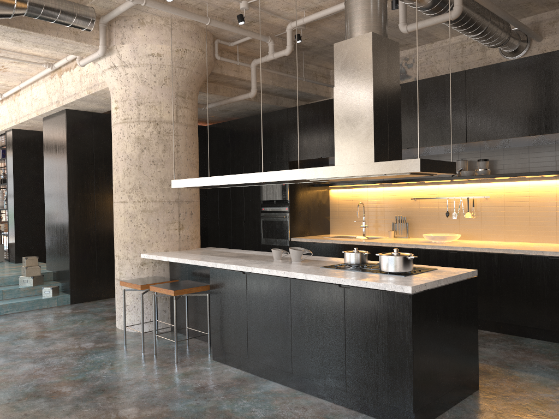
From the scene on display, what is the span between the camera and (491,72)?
5.43 meters

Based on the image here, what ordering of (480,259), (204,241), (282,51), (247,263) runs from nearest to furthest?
(247,263), (480,259), (282,51), (204,241)

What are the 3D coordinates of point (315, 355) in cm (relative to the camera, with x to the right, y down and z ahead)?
(28, 112, 371)

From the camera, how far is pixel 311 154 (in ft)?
24.2

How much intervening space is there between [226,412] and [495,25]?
15.9 ft

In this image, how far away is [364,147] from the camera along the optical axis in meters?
3.70

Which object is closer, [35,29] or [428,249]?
[35,29]

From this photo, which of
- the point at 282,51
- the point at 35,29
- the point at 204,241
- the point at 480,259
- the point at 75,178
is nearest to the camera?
the point at 35,29

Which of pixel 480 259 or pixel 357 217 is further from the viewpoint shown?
pixel 357 217

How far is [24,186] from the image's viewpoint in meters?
9.33

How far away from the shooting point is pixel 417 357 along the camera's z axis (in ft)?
10.4

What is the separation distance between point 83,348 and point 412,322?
365 cm

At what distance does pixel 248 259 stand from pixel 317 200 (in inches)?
142

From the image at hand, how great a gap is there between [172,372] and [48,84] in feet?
17.7

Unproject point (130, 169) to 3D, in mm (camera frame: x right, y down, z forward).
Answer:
(-1771, -478, 5762)

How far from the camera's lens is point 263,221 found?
26.8 ft

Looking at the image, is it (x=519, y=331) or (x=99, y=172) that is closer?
(x=519, y=331)

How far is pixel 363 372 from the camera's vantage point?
11.2 ft

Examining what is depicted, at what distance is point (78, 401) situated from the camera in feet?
12.2

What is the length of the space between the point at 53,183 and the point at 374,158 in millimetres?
6094

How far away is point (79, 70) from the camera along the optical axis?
6699 mm

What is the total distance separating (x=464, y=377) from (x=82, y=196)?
6.16m

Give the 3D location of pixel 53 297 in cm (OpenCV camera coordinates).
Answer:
(-341, 132, 732)
